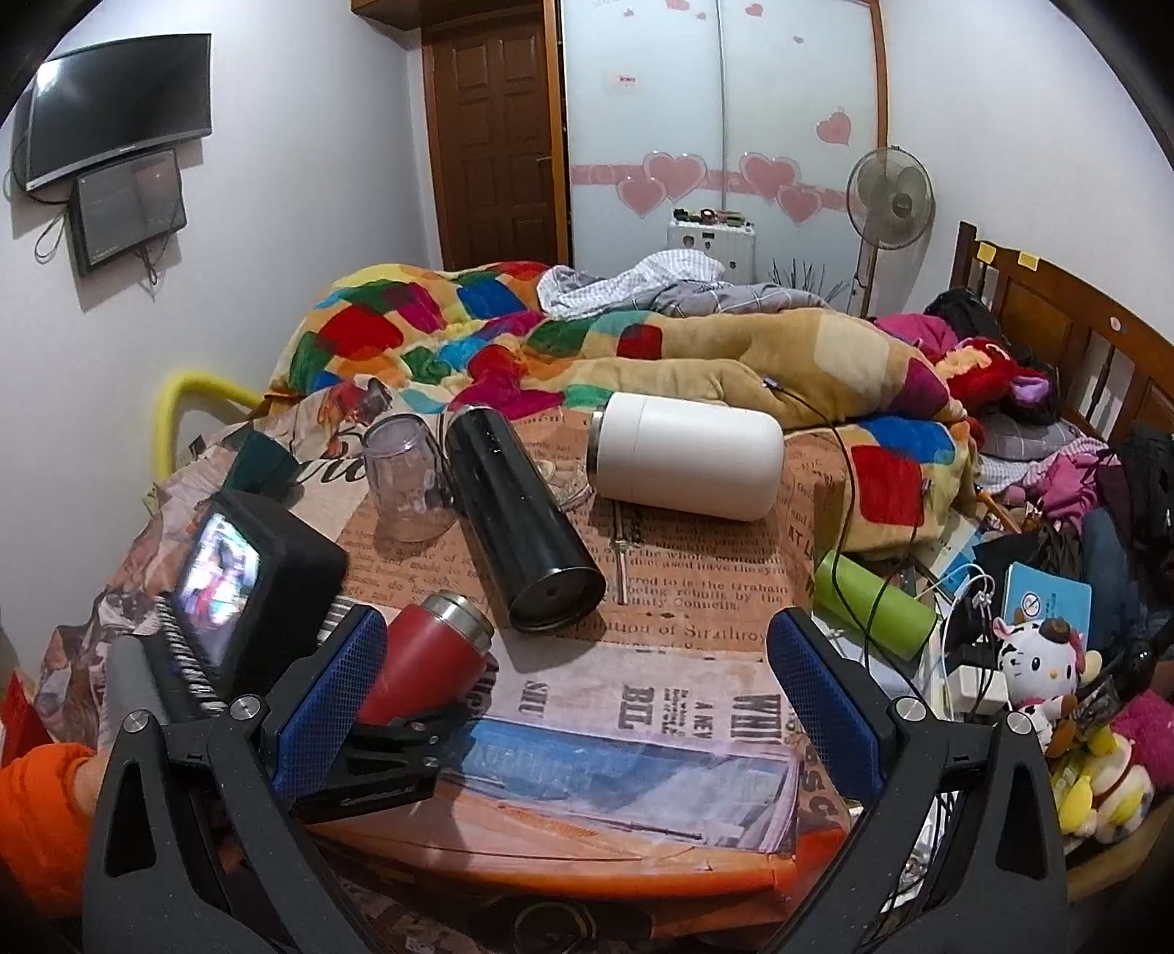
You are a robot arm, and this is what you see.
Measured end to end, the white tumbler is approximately 0.139 m.
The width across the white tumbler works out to 0.078 m.
